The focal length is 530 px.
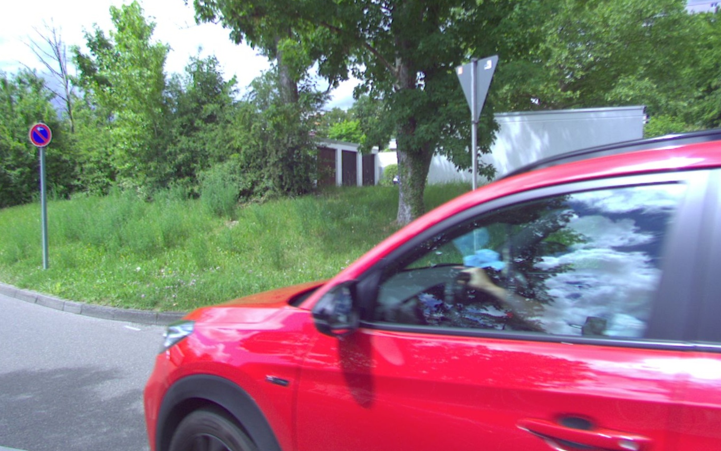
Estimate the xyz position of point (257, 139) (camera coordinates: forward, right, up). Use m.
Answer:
(14.21, -2.85, 2.30)

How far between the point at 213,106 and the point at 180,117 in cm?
144

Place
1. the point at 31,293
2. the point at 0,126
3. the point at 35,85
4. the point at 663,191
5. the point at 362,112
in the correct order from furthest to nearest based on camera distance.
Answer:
the point at 362,112
the point at 35,85
the point at 0,126
the point at 31,293
the point at 663,191

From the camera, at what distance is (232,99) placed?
54.6 ft

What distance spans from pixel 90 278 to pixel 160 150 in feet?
27.8

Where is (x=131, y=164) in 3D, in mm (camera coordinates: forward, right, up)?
(17524, -7901, 2019)

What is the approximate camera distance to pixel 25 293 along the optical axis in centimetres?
866

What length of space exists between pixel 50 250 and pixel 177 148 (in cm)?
532

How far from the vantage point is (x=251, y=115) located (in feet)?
46.3

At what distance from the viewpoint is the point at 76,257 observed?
32.7 ft

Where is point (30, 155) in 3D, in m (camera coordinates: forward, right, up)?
(21.05, -13.82, 2.85)

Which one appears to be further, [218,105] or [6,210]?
[6,210]

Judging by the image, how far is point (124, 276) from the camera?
8589mm

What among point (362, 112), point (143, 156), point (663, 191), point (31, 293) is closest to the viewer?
point (663, 191)

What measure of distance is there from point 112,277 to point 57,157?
15.6 meters

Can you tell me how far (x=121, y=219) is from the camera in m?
11.1

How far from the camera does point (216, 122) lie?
16249 mm

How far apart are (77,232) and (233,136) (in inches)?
186

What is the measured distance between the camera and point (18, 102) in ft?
77.0

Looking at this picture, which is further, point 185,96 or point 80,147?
point 80,147

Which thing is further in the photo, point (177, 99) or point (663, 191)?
point (177, 99)

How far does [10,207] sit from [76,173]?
10.3 feet

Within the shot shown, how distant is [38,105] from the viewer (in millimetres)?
21527
